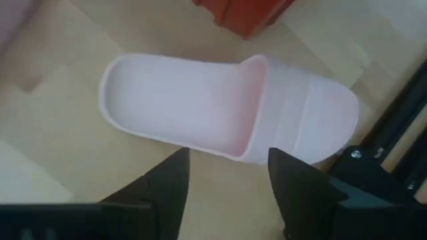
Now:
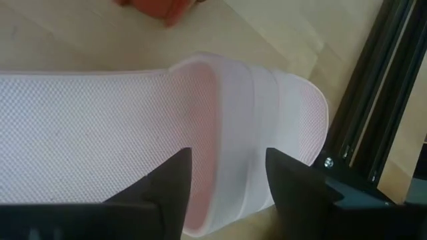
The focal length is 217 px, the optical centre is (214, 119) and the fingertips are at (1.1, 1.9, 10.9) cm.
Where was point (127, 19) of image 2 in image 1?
[220, 34]
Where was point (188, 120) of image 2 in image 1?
[244, 97]
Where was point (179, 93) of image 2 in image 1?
[245, 79]
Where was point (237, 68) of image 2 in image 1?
[282, 67]
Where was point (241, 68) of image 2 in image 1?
[284, 65]
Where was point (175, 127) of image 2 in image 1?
[236, 100]
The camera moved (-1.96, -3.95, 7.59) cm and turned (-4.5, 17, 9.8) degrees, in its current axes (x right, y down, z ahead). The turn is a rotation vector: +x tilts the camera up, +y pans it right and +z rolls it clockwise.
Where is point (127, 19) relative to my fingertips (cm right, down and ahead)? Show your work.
In image 1: (220, 34)
Lens distortion: small, but there's too little parallax to triangulate reliably
Depth: about 14.6 cm
Right of the camera = (x - centre x) * depth / focal length = (127 - 214) * 14.6 / 217 = -5.9 cm
Down from the camera = (y - centre y) * depth / focal length = (19 - 119) * 14.6 / 217 = -6.7 cm
Offset = (right, down, depth) - fingertips = (-5.9, -6.7, 14.6) - (1.1, 1.9, 10.9) = (-7.0, -8.6, 3.7) cm
Between the fingers? no
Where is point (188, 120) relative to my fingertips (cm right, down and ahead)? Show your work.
In image 1: (244, 97)
Lens distortion: small
With the camera's turn undone = (244, 97) rotated by (4.5, -17, -9.8) degrees = (174, 80)
Shift in y = 80 - 120 = -40 px
Pixels from centre = 80 - 119 = -39 px
Depth = (focal length * move down - pixels from centre * move ahead) / shift = (217 * (-3.95) - (-39) * 7.59) / (-40) = (-857.15 - (-296.01)) / (-40) = -561.14 / (-40) = 14.0 cm
Right of the camera = (x - centre x) * depth / focal length = (188 - 214) * 14.0 / 217 = -1.7 cm
Down from the camera = (y - centre y) * depth / focal length = (120 - 119) * 14.0 / 217 = 0.1 cm
Offset = (right, down, depth) - fingertips = (-1.7, 0.1, 14.0) - (1.1, 1.9, 10.9) = (-2.8, -1.8, 3.1) cm
Between the fingers? no
